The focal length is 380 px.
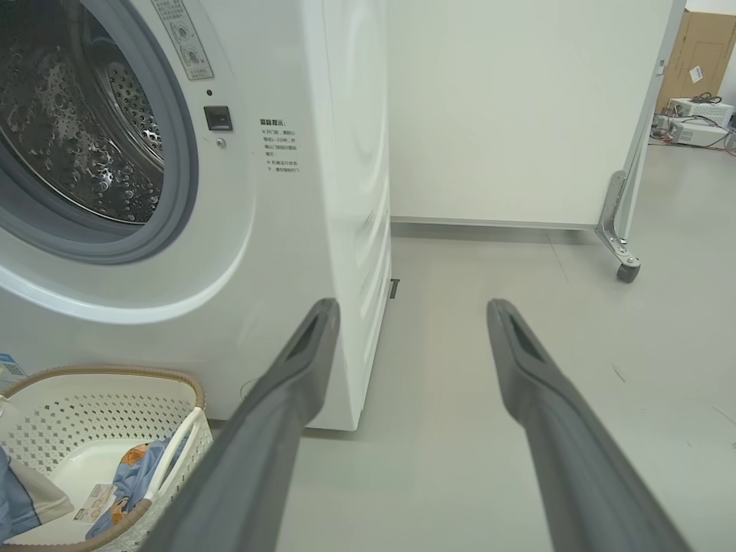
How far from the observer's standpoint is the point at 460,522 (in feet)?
1.536

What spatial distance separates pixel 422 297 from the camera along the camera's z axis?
947 millimetres

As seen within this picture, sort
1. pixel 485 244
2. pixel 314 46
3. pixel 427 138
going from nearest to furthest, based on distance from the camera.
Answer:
pixel 314 46
pixel 427 138
pixel 485 244

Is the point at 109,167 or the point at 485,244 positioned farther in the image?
the point at 485,244

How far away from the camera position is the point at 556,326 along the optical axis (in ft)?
2.649

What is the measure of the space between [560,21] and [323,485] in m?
1.058

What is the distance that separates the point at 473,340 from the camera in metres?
0.785

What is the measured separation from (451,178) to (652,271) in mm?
624

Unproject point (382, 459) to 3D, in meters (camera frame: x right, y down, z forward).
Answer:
(0.021, 0.283, 0.559)

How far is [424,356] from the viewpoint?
0.753 meters

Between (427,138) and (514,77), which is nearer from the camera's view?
(514,77)

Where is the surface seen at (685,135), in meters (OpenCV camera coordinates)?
(2.190, -0.985, 2.446)

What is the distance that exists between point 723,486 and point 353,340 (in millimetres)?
584

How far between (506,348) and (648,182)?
2.031m

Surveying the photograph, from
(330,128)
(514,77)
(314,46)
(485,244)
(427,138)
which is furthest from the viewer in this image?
(485,244)

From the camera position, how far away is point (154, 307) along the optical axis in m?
0.503

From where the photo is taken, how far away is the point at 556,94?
3.007 feet

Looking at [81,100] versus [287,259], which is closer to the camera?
[287,259]

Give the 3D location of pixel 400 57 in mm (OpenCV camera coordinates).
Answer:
(79, -530, 940)

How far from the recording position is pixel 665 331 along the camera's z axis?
0.767 meters

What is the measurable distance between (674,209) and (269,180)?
1.622 meters

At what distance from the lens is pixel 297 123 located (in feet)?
1.104

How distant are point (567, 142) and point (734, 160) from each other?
1.853 metres
